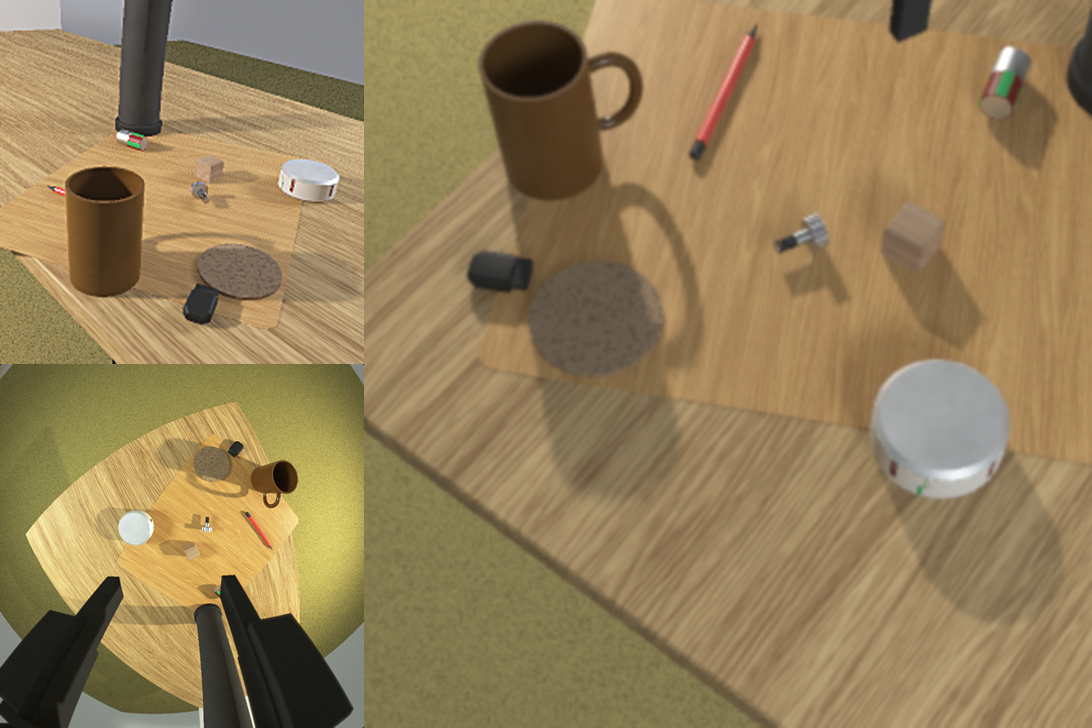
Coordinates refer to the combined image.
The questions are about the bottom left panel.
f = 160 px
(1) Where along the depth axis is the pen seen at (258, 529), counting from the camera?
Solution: About 0.393 m.
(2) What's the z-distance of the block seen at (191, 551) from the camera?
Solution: The camera is 0.387 m from the block seen at (191, 551).
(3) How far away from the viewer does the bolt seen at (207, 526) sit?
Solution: Roughly 0.382 m.
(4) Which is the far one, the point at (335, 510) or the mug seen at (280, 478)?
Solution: The point at (335, 510) is farther.
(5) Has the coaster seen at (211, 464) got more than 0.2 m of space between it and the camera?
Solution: Yes
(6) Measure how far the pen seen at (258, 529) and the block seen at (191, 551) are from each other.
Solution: ~0.191 m
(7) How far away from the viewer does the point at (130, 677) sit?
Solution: I'd say 1.873 m.
